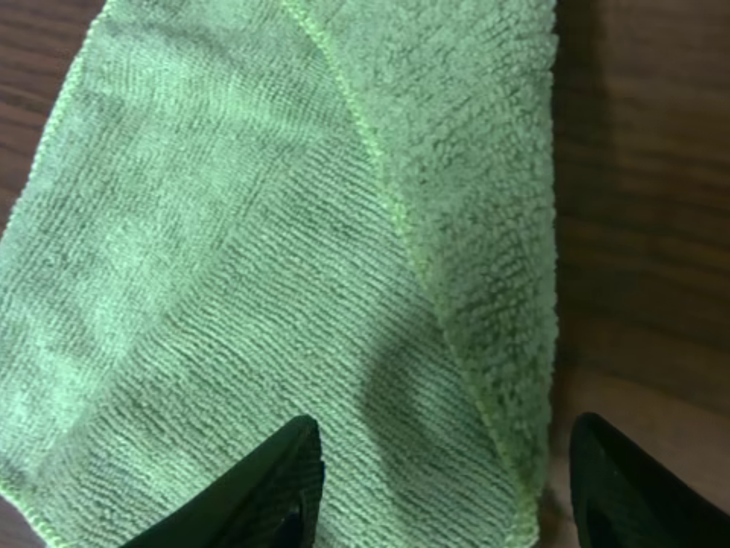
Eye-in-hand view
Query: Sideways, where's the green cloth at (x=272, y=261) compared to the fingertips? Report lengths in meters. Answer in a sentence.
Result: Centering the tool tip on the green cloth at (x=272, y=261) calls for a sideways translation of 0.045 m left.
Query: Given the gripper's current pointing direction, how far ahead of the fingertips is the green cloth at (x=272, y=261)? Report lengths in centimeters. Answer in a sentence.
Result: The approach depth from the fingertips to the green cloth at (x=272, y=261) is about 4.9 cm.
